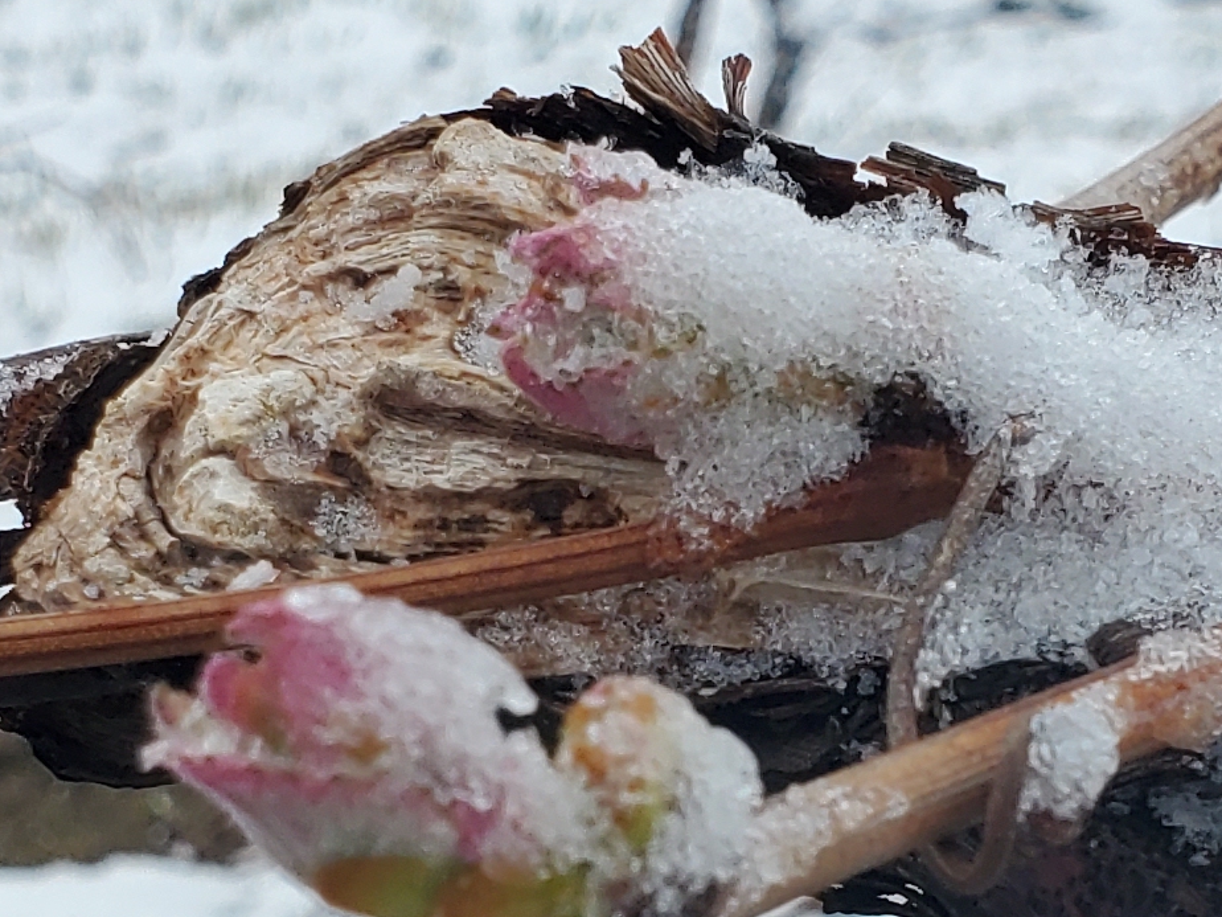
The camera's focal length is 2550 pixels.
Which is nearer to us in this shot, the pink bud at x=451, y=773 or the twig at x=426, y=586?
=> The pink bud
